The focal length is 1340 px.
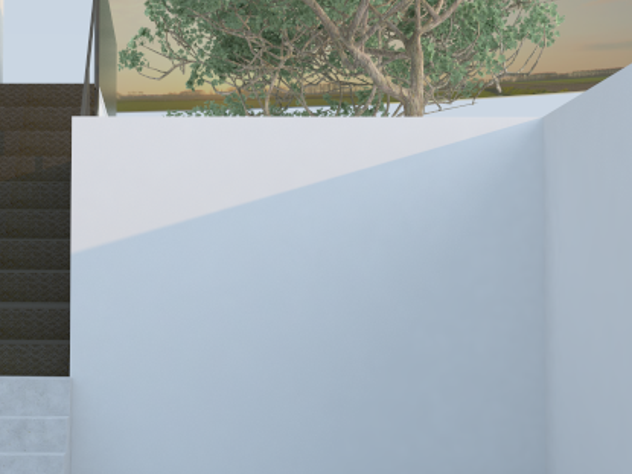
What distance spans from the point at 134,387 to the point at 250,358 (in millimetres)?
687

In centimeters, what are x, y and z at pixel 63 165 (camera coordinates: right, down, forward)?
(-177, -51, 935)

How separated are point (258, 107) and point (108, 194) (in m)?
14.5

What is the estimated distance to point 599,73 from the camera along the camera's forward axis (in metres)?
21.0

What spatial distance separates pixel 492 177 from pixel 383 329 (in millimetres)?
1081

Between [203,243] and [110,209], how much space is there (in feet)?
1.88

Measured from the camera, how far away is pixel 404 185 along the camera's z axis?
7.90 m

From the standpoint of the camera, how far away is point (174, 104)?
874 inches

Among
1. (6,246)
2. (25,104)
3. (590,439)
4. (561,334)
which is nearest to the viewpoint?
(590,439)

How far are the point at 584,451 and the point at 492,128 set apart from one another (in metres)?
1.95

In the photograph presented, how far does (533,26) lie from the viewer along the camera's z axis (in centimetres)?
1564

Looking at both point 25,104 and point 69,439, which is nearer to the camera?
point 69,439

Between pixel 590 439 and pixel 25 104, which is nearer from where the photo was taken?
pixel 590 439

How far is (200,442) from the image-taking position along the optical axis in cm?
767

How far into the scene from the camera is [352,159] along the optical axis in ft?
25.9

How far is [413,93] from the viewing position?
33.1 ft

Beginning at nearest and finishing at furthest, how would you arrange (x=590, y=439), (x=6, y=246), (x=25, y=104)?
1. (x=590, y=439)
2. (x=6, y=246)
3. (x=25, y=104)

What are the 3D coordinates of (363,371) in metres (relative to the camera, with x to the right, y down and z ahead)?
(0.27, 0.77, 7.80)

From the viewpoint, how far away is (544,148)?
7.97 meters

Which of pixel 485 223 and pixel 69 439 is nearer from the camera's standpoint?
pixel 69 439

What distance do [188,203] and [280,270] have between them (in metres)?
0.66

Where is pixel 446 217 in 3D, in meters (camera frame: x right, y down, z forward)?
(0.74, -0.11, 7.92)

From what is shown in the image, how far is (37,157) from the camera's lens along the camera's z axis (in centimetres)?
934
